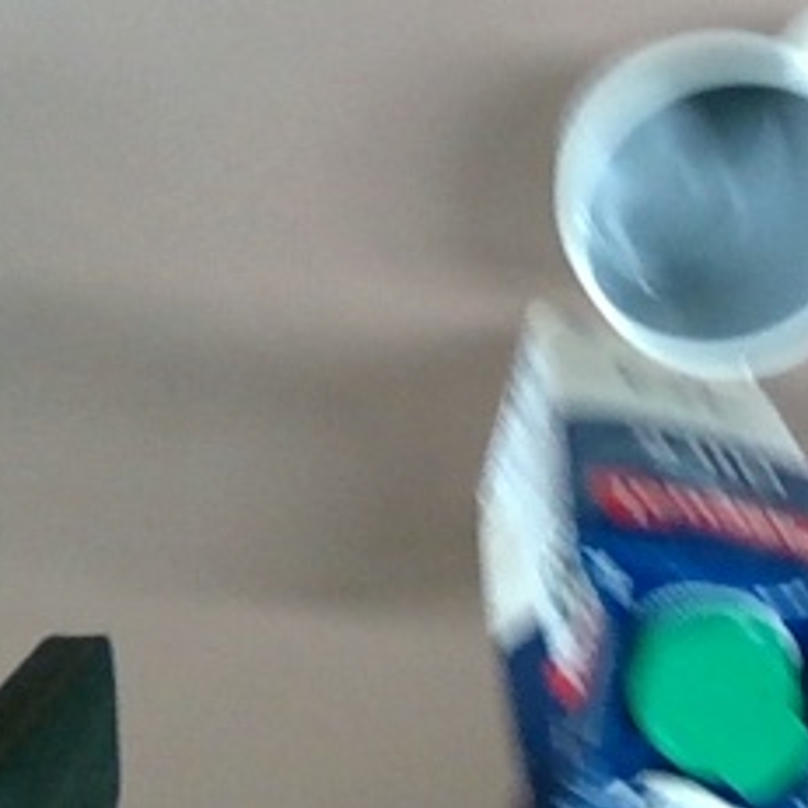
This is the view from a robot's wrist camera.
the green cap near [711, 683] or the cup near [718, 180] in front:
The green cap.
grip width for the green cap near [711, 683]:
3 centimetres.
